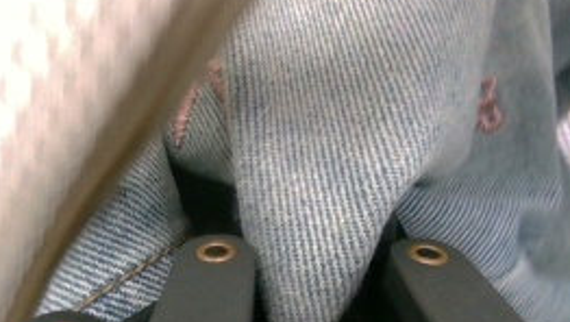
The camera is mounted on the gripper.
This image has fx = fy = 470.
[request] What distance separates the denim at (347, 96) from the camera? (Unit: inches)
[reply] 3.1 in
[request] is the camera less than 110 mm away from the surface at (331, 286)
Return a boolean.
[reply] True
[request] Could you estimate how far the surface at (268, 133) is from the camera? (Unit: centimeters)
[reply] 7.9 cm
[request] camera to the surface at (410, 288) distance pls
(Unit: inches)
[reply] 2.7 in
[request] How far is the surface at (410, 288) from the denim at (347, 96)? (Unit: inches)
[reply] 1.2 in
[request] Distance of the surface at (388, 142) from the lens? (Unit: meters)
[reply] 0.077 m
